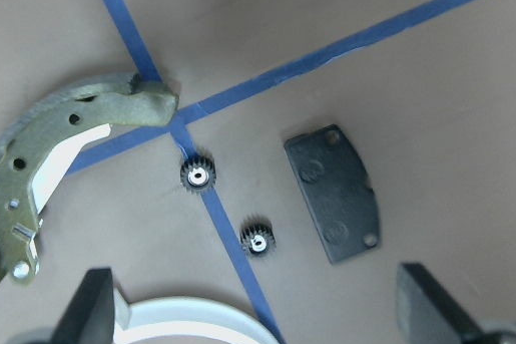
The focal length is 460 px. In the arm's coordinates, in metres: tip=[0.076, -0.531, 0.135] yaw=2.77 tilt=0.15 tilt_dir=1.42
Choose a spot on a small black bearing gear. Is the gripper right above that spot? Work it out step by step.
Small black bearing gear: pixel (197, 172)
Spot straight below the gripper: (227, 145)
Offset right in the image ≈ -0.019 m
Offset up in the image ≈ -0.014 m
Image right, in the arm's axes = (cos(yaw), sin(yaw)) = (cos(2.77), sin(2.77)) = (-0.932, 0.363)
Image up, in the arm's axes = (-sin(yaw), cos(yaw)) = (-0.363, -0.932)
Move = offset right × image right + offset up × image up = -0.019 × (-0.932, 0.363) + (-0.014) × (-0.363, -0.932) = (0.023, 0.006) m
Target = tip + move = (0.076, -0.531) + (0.023, 0.006) = (0.099, -0.525) m
Length of the move = √(0.023² + 0.006²) = 0.024 m
Lined up (within 0.02 m)? 0.024 ≥ 0.02, so no
